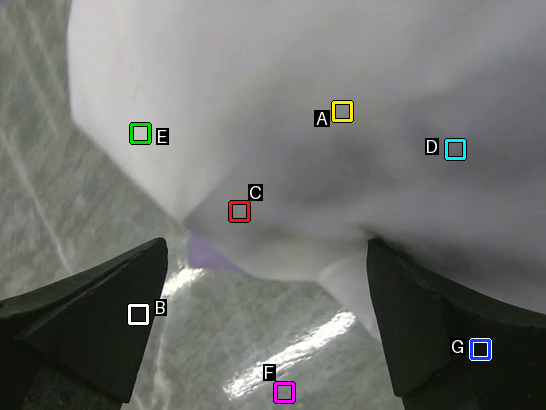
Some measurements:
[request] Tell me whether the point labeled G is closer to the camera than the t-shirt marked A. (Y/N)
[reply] Y
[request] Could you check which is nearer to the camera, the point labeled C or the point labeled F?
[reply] The point labeled C
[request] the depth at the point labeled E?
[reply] ~5.9 inches
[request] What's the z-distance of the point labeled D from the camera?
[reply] ~4.7 inches
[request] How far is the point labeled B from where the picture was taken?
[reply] ~4.7 inches
